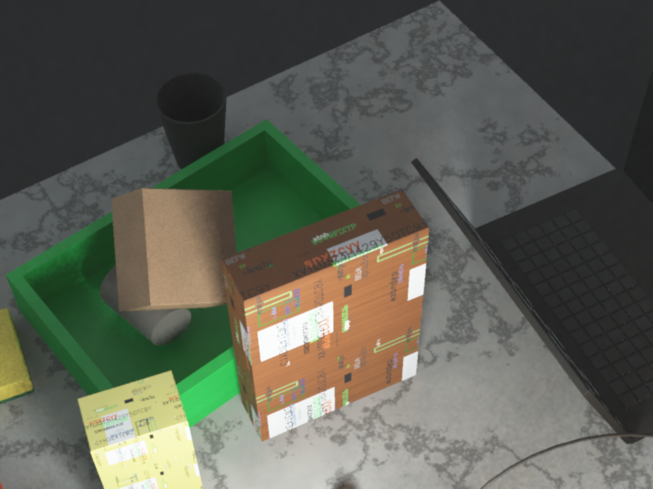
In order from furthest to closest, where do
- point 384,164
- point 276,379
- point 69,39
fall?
point 69,39 → point 384,164 → point 276,379

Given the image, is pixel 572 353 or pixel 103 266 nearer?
pixel 572 353

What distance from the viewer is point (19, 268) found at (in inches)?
52.98

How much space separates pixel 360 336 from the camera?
47.79 inches

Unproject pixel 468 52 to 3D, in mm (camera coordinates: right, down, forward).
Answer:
(201, -273, 1657)

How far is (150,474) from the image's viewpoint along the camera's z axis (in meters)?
1.176

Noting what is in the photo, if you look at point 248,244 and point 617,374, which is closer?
point 617,374

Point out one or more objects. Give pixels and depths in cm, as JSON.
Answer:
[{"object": "box", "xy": [140, 436], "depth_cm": 111.2}, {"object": "laptop", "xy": [582, 286], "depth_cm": 139.4}]

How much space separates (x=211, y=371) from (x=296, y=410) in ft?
0.336

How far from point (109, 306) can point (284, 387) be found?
0.854ft

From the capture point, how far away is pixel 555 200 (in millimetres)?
1476

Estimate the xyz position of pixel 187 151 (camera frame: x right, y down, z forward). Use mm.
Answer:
(-177, -119, 1481)

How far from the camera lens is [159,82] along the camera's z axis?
2664mm

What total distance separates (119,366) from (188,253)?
18.2cm

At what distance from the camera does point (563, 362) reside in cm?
112.4

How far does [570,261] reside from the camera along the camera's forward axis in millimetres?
1417

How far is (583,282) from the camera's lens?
1.399 meters

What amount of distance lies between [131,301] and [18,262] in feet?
0.842
